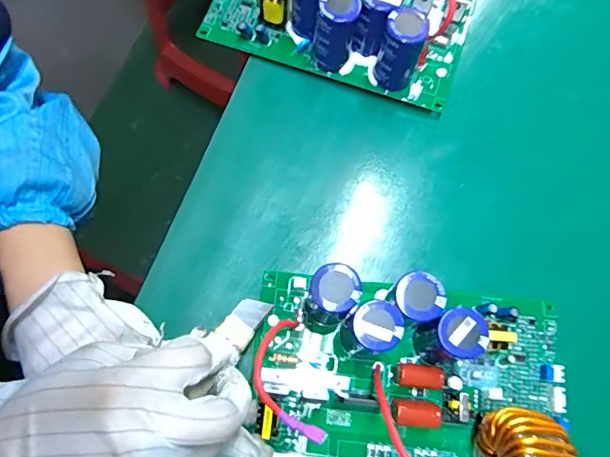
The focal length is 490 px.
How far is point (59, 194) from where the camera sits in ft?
1.098

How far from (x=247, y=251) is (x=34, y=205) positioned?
14.5cm

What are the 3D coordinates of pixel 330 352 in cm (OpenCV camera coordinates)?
(1.7, 8.1, 31.7)

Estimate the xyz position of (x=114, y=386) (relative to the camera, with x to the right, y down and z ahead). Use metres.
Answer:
(-0.087, 0.073, 0.218)

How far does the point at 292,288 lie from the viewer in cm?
32.7

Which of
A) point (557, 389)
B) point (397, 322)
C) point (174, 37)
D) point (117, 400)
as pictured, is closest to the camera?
point (117, 400)

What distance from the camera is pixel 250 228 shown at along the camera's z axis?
0.348 metres

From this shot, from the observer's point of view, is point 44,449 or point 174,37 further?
point 174,37

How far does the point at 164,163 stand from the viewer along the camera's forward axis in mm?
1178

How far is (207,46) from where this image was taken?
1.016 m

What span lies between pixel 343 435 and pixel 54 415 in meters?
0.168

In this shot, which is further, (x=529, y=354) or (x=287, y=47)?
(x=287, y=47)

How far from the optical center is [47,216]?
1.081ft

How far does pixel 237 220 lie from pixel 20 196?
0.143 meters

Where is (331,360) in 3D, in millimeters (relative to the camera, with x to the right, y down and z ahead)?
(17, 86, 316)

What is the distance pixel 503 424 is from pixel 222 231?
0.699 feet

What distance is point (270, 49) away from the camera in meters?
0.392

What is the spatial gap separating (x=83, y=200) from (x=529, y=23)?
381mm

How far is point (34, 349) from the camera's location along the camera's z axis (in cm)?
28.4

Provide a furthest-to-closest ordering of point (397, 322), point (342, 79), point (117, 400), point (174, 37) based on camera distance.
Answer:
point (174, 37) > point (342, 79) > point (397, 322) > point (117, 400)

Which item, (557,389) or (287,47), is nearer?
(557,389)

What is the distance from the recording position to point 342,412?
30.5cm

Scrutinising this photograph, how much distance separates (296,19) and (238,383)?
267 mm
